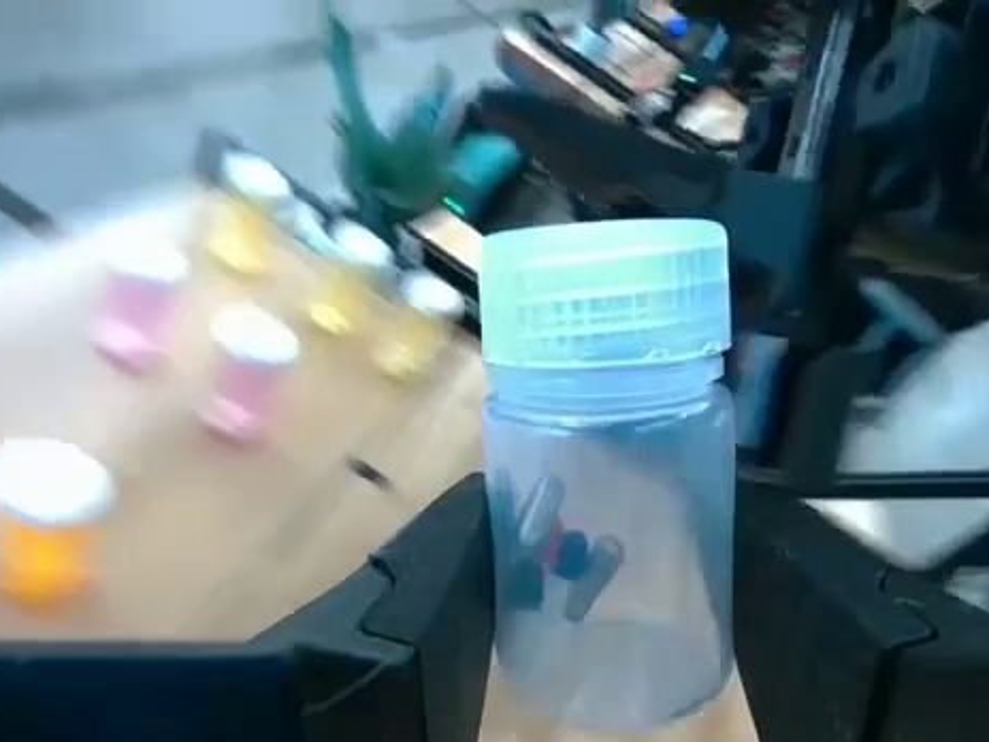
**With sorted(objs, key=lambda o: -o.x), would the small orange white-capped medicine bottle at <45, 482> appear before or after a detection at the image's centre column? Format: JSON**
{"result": "after"}

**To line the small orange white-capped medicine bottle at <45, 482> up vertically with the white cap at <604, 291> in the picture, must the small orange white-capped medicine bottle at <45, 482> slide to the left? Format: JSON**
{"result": "no"}

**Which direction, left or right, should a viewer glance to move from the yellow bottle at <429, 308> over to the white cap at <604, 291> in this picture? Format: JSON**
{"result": "right"}

